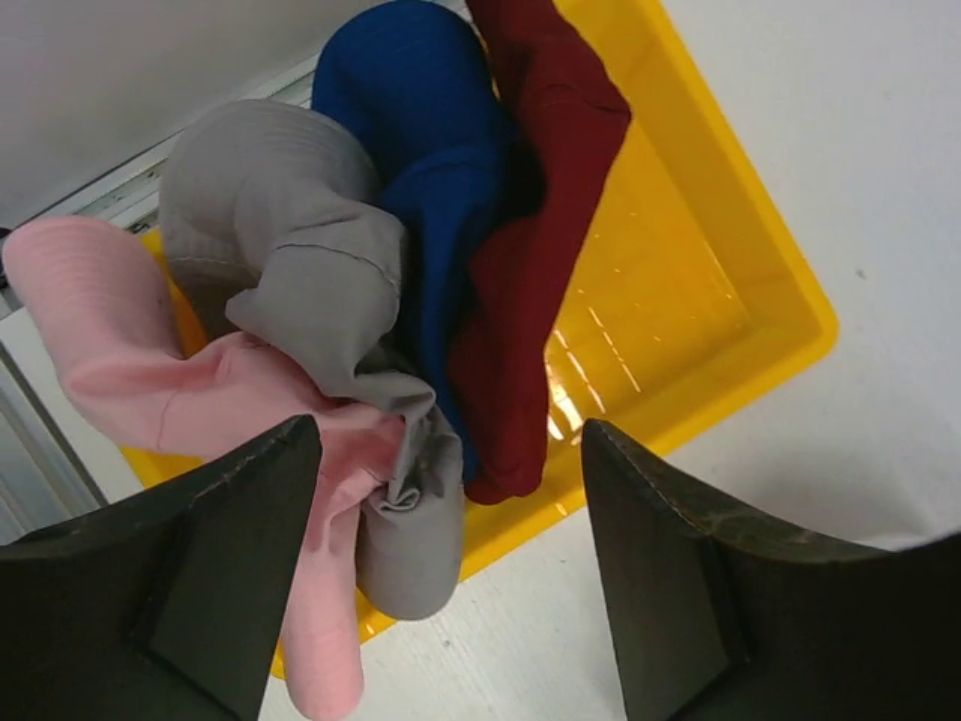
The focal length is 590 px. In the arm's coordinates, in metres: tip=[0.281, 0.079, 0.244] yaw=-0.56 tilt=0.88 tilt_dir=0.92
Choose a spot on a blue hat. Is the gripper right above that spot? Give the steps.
Blue hat: at (401, 78)
Where the gripper would land: (434, 405)
Error right in the image: about -0.015 m
Error up in the image: about 0.146 m
Image right, in the arm's axes = (cos(yaw), sin(yaw)) = (cos(-0.56), sin(-0.56)) = (0.847, -0.531)
Image up, in the arm's axes = (-sin(yaw), cos(yaw)) = (0.531, 0.847)
Move = error right * image right + error up * image up = -0.015 * (0.847, -0.531) + 0.146 * (0.531, 0.847) = (0.065, 0.132) m
Target = tip + move = (0.281, 0.079) + (0.065, 0.132) = (0.346, 0.211) m
Length of the move = sqrt(0.065^2 + 0.132^2) = 0.147 m
Lined up (within 0.02 m)? 0.147 >= 0.02, so no
